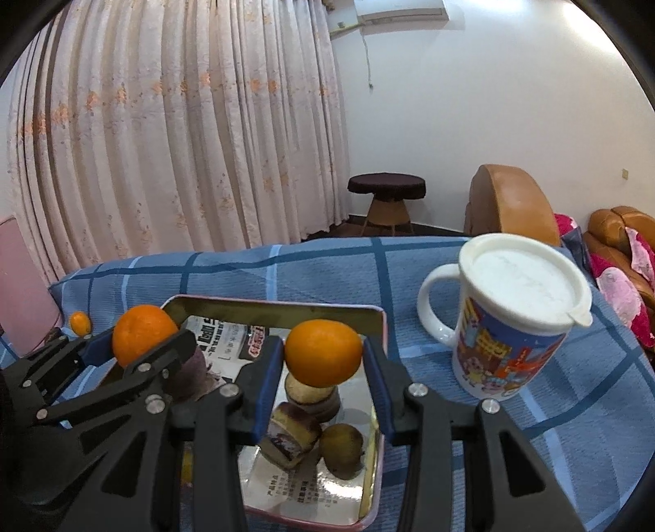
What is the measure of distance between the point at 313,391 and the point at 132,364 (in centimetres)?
10.4

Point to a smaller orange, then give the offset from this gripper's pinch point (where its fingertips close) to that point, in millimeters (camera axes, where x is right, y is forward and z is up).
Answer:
(324, 353), offset (1, -20, 4)

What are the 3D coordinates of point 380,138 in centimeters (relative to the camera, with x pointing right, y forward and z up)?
(56.9, 202.1, 132.6)

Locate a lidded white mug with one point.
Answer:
(508, 327)

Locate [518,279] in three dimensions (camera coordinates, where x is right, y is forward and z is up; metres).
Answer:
(0.122, 0.118, 0.001)

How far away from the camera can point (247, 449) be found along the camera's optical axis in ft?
0.438

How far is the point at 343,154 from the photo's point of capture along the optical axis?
215.2 cm

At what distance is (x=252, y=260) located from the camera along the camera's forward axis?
253 mm

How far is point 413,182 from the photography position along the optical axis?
5.478ft

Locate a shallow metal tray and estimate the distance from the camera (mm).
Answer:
[270, 308], 203 mm

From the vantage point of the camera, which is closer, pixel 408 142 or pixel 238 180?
pixel 238 180

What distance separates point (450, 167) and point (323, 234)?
1.334m

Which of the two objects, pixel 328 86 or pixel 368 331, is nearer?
pixel 368 331

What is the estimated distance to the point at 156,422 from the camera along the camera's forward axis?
54mm

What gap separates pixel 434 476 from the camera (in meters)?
0.040

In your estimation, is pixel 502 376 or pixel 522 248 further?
pixel 522 248

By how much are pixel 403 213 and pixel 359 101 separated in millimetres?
1187

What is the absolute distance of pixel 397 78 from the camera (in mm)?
1603

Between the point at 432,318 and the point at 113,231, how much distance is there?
1.165 meters

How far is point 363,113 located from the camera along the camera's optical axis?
1.953 meters

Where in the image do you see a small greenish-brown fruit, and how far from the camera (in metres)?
(342, 448), 0.113 metres
